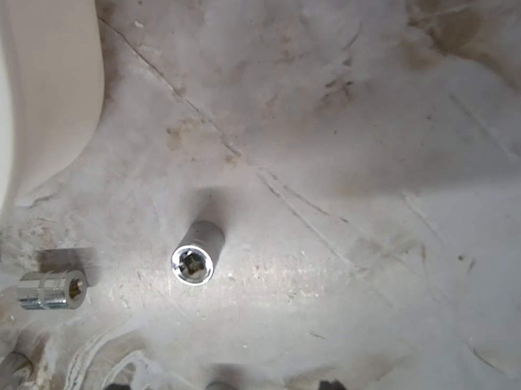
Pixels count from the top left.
Q: How long is the short socket seen at (196, 253) in reality, in centimetres? Format: JSON
A: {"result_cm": 2.4}
Q: Can you estimate how wide the short socket seen at (196, 253) actually is, in centimetres? Format: JSON
A: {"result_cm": 1.5}
